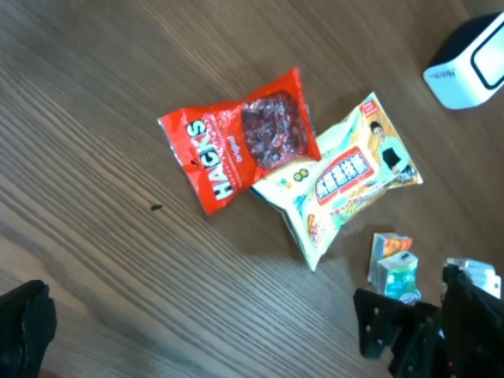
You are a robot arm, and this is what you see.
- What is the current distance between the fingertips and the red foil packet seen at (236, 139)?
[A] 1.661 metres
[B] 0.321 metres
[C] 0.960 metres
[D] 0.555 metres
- B
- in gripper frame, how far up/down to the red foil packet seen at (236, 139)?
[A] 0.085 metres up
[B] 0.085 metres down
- B
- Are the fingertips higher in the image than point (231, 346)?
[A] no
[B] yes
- B
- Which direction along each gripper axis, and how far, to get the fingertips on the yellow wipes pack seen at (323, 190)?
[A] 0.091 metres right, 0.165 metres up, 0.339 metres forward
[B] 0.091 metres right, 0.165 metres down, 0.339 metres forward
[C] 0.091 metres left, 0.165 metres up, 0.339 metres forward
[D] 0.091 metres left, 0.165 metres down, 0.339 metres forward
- B
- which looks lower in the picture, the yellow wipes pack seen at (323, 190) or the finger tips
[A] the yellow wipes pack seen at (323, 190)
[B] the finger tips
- B
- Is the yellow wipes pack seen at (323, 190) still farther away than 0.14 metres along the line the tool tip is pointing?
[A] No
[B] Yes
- B
